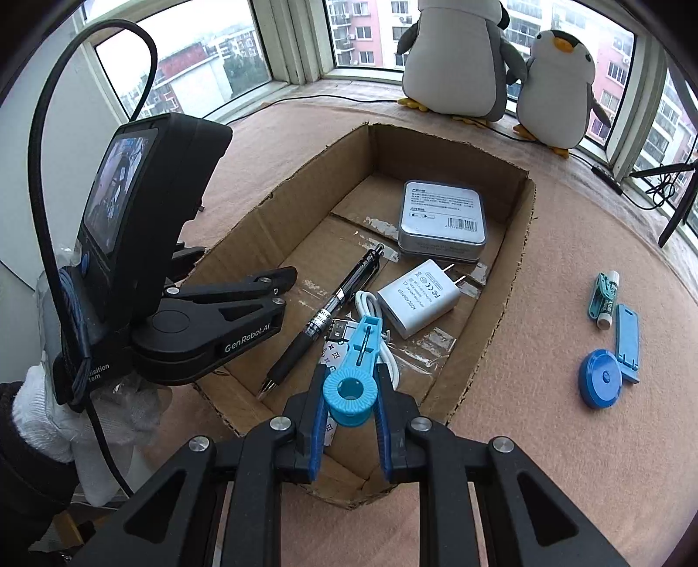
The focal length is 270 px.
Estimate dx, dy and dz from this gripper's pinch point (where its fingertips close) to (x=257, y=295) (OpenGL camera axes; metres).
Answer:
(-0.055, 0.040, -0.022)

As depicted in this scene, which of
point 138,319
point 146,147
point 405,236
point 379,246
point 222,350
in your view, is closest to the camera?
point 146,147

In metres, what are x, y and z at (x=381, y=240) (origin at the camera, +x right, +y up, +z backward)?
(0.027, 0.052, -0.224)

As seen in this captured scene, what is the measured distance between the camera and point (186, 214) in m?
0.080

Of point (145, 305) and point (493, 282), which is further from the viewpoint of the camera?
point (493, 282)

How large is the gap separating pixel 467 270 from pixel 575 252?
0.141m

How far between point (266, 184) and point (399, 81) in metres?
0.397

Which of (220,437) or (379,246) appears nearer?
(220,437)

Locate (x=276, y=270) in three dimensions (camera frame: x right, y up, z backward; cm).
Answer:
(-5.3, 2.3, -18.8)

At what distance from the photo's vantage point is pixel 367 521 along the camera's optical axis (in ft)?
0.430

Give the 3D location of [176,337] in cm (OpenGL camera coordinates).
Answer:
(-6.8, -1.4, -8.9)

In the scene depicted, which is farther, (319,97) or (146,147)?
(319,97)

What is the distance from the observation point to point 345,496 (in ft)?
0.328

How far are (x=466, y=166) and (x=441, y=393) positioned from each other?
191 millimetres

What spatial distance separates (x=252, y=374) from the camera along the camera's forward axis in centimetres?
18.2

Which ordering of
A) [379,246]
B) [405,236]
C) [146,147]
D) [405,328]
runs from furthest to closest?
[379,246] > [405,236] > [405,328] > [146,147]

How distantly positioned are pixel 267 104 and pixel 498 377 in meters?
0.618

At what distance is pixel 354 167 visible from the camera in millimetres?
243

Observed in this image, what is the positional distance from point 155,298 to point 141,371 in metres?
0.031

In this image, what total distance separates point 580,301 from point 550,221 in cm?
9.7

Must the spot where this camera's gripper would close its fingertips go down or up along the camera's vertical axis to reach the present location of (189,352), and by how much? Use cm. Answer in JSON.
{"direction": "up", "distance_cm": 1.8}

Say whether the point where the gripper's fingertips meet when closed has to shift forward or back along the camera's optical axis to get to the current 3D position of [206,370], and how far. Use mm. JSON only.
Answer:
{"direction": "back", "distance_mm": 30}

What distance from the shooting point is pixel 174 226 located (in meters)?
0.078

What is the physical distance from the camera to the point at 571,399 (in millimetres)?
145

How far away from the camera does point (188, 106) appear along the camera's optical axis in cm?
37.1

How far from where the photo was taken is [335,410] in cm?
9.1

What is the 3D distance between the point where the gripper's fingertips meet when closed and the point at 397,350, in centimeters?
5.8
